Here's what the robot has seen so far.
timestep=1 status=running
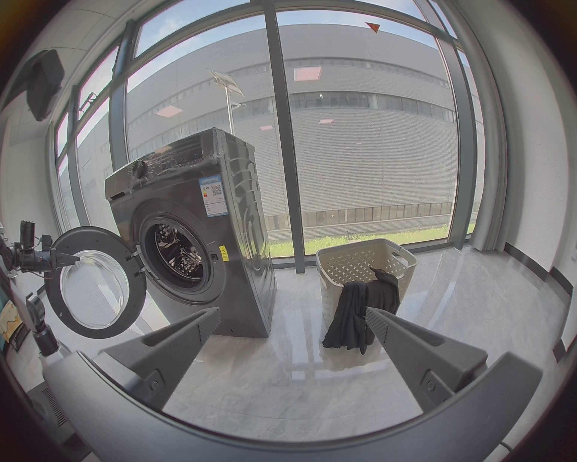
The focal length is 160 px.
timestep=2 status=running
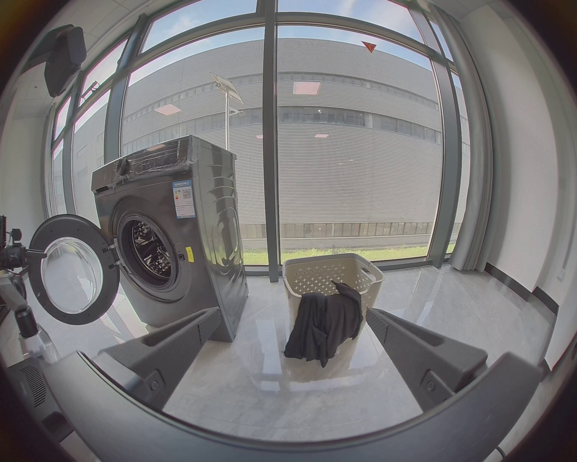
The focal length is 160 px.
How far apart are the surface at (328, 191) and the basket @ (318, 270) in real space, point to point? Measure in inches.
22.6
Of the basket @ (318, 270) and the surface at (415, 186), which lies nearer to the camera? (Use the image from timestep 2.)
basket @ (318, 270)
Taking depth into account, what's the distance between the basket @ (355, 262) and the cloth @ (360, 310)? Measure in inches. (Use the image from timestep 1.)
12.0
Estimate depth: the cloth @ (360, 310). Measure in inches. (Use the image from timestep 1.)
18.2
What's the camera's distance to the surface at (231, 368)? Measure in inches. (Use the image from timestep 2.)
19.5
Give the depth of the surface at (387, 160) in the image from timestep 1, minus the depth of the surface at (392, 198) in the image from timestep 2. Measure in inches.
-5.7
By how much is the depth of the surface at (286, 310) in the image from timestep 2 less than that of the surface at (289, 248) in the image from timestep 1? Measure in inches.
13.1
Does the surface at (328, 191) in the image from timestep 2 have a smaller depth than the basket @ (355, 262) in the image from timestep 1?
Nope
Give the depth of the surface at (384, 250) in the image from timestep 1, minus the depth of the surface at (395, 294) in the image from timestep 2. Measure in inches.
-7.6
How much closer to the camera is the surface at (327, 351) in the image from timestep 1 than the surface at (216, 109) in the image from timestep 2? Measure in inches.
11.4
